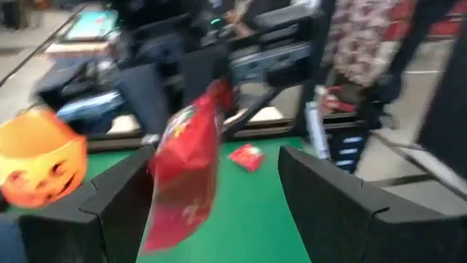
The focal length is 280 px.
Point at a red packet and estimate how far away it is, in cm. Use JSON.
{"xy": [247, 156], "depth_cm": 68.1}
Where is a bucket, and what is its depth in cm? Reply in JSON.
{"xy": [32, 148], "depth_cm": 59.6}
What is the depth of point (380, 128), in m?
0.839
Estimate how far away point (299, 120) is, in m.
0.776
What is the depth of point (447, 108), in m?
1.905
